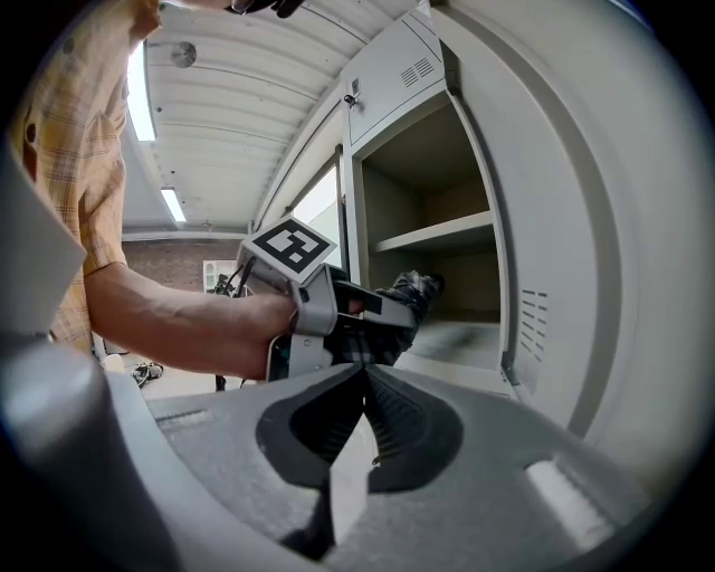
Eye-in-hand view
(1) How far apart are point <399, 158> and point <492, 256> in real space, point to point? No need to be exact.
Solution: 41 cm or so.
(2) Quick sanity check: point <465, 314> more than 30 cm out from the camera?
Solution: Yes.
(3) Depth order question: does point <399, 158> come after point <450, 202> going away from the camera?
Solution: No.
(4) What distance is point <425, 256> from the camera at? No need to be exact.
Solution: It's 57 cm away.
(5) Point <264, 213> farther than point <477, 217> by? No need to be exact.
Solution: 303 cm, approximately.
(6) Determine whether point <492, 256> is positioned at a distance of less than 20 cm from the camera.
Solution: No.
